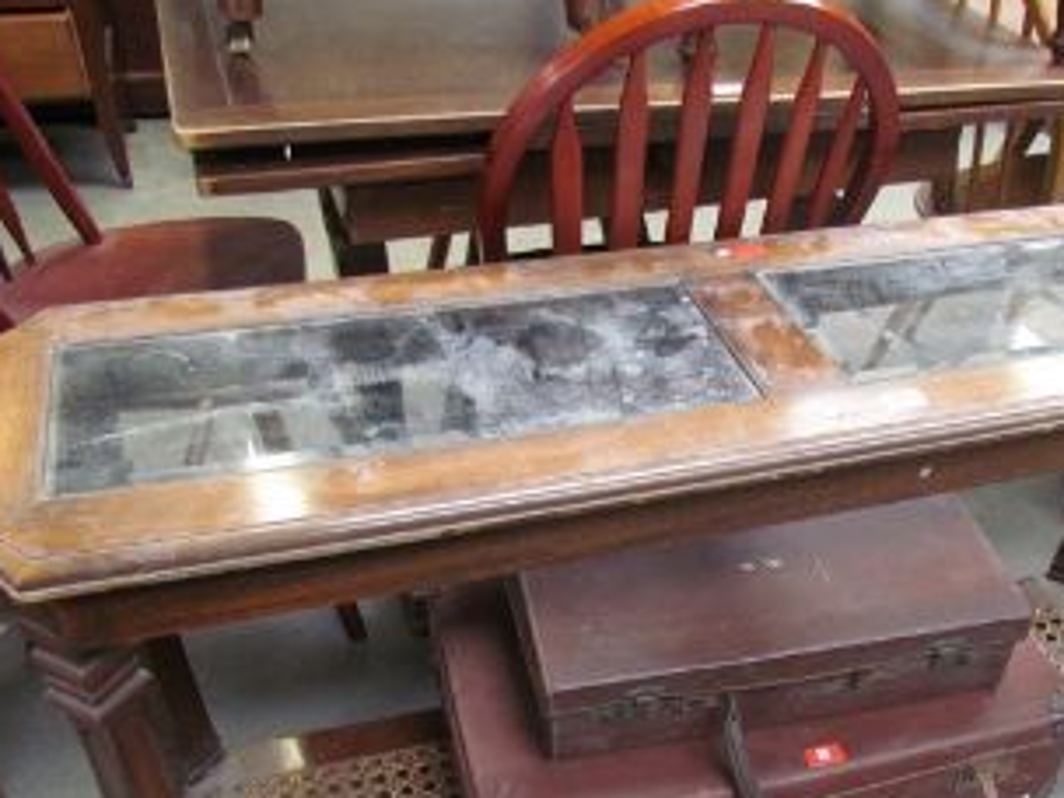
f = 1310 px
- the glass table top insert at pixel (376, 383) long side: 57.4cm
